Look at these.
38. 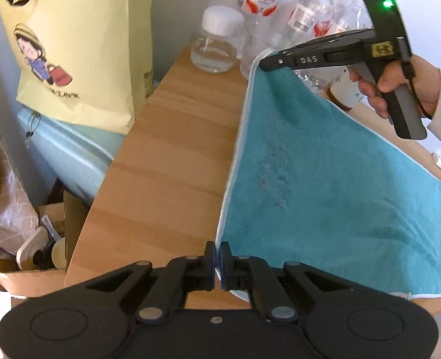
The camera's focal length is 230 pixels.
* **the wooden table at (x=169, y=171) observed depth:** 25.5 cm.
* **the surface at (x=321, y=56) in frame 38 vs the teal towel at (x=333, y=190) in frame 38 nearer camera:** The surface at (x=321, y=56) in frame 38.
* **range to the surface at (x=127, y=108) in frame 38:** 32.2 cm.
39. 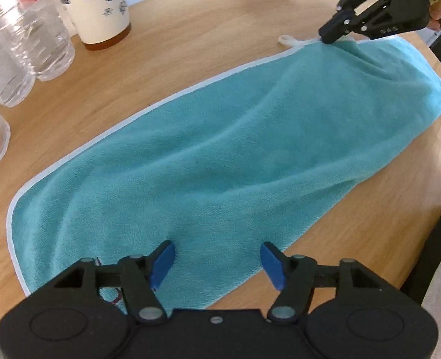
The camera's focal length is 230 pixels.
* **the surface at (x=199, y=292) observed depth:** 15.4 cm.
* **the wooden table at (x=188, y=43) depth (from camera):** 22.3 cm.
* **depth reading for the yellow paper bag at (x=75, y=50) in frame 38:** 21.7 cm.
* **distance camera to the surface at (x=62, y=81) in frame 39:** 20.6 cm.
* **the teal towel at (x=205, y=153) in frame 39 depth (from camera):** 18.3 cm.
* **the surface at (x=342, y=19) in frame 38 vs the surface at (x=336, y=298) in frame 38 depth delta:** 21.8 cm.
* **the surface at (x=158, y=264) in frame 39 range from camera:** 11.1 cm.
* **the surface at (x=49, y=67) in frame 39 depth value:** 18.1 cm.
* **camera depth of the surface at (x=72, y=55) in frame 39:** 20.5 cm.
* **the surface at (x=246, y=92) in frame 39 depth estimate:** 20.4 cm.
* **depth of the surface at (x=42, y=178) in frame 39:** 16.9 cm.
